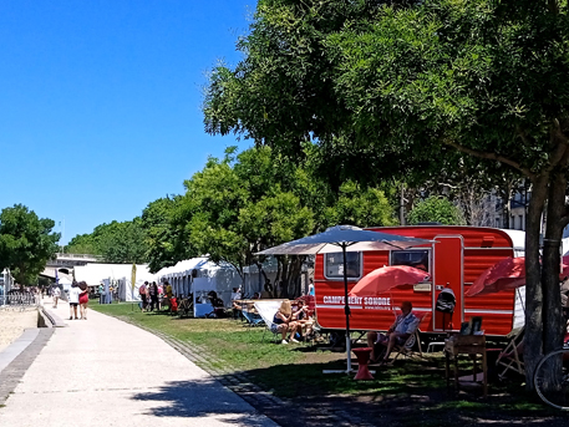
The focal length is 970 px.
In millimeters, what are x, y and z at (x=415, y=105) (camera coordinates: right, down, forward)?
(1259, -1048, 9539)

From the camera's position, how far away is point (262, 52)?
11652mm

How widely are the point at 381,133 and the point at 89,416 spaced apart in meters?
4.59

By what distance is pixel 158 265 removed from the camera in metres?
63.6

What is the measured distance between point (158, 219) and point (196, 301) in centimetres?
2959

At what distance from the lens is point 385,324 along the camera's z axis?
65.6 feet

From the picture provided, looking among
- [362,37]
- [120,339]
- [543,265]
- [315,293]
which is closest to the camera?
[362,37]

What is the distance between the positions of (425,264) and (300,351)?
3.33m

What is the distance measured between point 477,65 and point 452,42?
2.19 feet

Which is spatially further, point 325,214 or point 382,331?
point 325,214

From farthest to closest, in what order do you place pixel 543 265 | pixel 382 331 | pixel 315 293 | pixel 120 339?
pixel 120 339 > pixel 315 293 > pixel 382 331 > pixel 543 265

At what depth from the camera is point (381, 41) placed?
391 inches

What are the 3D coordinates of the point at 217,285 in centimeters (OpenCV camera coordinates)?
(-352, 376, 5050)

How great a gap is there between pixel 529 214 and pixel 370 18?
10.9ft

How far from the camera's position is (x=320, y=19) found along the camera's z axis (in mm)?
11444

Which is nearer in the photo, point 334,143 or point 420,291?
point 334,143

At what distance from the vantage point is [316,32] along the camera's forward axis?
1126 centimetres

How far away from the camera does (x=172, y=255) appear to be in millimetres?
59087

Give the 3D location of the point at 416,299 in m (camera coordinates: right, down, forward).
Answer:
(2.63, 1.72, 19.68)

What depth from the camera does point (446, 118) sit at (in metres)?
9.57

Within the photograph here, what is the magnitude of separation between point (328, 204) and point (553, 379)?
96.7 feet

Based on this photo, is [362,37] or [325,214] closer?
[362,37]

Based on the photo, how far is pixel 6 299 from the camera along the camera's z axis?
61907 mm
